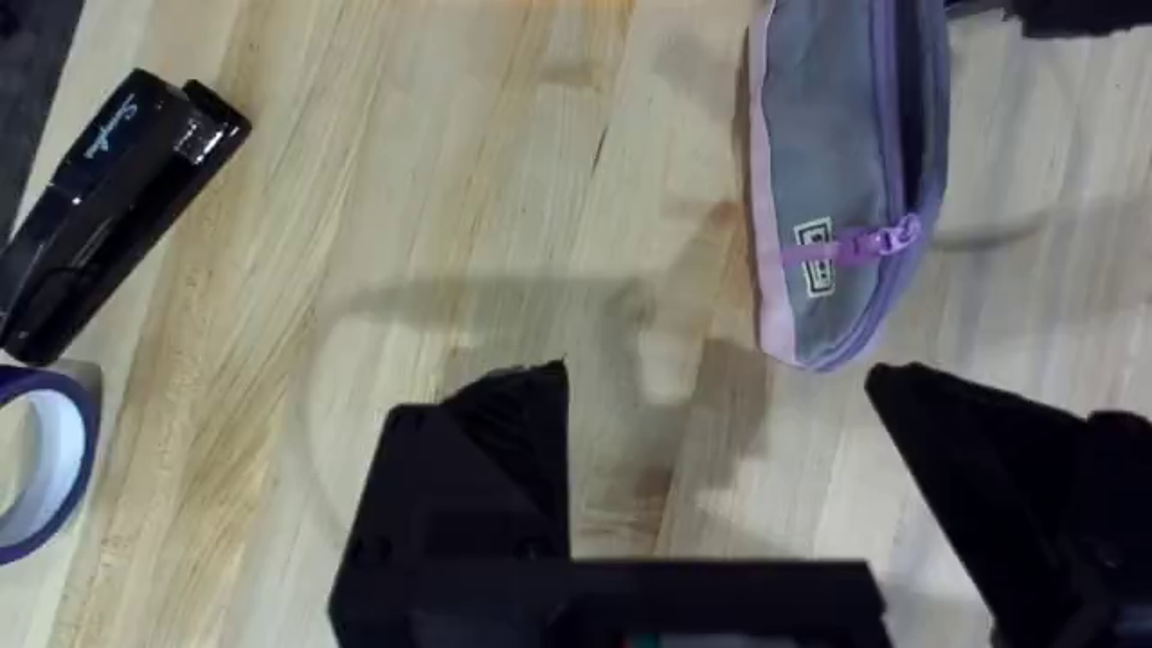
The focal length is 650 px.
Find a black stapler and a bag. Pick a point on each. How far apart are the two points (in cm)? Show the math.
Black stapler: at (166, 134), depth ≈ 34.2 cm
Bag: at (846, 56), depth ≈ 31.1 cm
Difference across the image ≈ 34.3 cm
Depth difference = 34.2 - 31.1 = 3.1 cm
Straight-line distance = √(difference across the image² + depth difference²) = √(34.3² + 3.1²) = 34.4 cm
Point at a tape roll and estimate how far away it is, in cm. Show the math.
Location: (62, 387)
Edge pixels: (50, 371), (50, 537)
Size in pixels = 537 - 371 = 166 px
Physical size ≈ 9.0 cm
Distance from the camera = focal length × physical size / size in pixels = 650 × 9.0 / 166 = 35.2 cm
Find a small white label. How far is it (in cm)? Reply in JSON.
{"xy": [814, 233], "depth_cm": 32.6}
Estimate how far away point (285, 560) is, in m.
0.374
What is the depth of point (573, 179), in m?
0.392
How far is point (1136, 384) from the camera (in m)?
0.400
